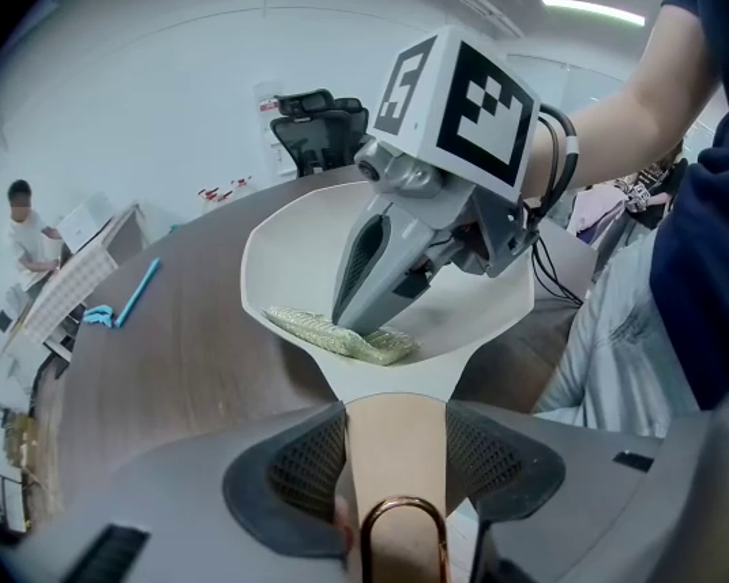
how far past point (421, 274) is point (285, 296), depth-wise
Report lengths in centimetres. 10.0
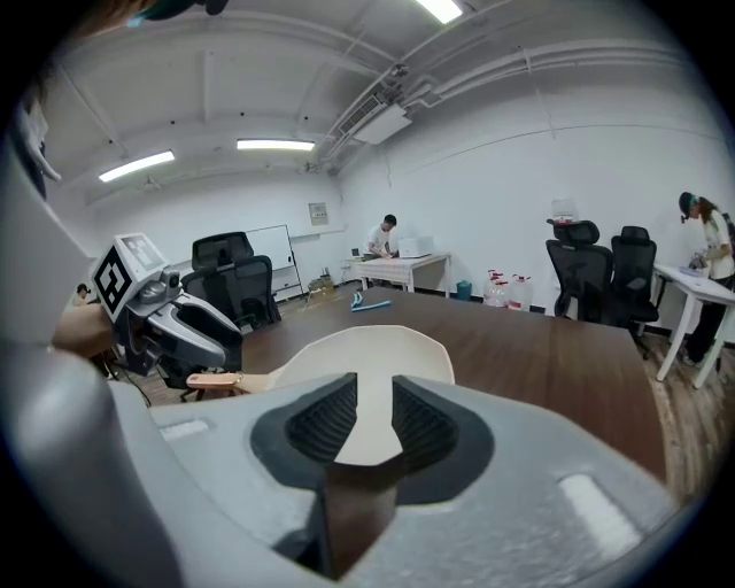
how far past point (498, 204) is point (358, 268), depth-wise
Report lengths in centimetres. 97.5
